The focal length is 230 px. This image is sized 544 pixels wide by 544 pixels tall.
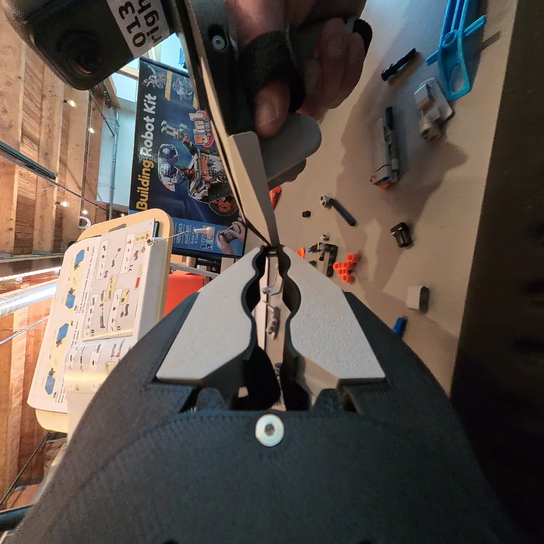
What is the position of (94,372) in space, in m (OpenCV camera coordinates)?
(-0.239, 0.135, 0.307)

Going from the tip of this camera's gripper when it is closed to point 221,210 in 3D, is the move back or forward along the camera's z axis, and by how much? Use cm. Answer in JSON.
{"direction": "forward", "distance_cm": 32.1}

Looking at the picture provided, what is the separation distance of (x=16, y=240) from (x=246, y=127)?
560.6 cm

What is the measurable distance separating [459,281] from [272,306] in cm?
24.6

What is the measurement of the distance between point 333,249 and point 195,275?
1758mm

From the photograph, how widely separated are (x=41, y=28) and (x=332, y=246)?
22.3cm

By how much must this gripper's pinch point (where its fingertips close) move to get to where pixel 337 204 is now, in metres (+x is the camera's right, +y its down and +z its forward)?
(0.063, -0.050, 0.070)

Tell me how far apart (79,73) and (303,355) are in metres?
0.21

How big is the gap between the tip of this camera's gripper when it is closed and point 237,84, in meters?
0.09

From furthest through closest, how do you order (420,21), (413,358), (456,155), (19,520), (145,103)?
1. (19,520)
2. (145,103)
3. (420,21)
4. (456,155)
5. (413,358)

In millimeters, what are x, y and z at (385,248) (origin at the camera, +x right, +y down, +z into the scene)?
(84, -17, 170)

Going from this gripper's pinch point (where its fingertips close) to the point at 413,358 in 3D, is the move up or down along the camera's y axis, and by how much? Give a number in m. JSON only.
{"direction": "down", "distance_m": 0.041}

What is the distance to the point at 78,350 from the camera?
0.33 meters

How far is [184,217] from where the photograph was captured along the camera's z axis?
45.3cm

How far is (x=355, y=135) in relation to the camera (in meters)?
0.21

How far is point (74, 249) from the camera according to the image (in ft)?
1.42

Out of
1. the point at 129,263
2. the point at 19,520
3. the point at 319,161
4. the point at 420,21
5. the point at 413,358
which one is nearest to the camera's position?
the point at 413,358

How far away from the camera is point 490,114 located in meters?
0.12

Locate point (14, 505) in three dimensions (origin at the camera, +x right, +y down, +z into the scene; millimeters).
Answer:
(-4680, 4233, 4141)

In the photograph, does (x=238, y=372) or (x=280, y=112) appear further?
(x=280, y=112)

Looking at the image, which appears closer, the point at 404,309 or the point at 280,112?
the point at 280,112

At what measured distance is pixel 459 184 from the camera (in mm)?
129

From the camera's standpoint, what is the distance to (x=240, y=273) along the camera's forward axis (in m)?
0.11

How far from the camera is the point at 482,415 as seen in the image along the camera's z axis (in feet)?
0.31

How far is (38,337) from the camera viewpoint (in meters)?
4.52

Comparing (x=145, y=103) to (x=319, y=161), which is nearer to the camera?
(x=319, y=161)
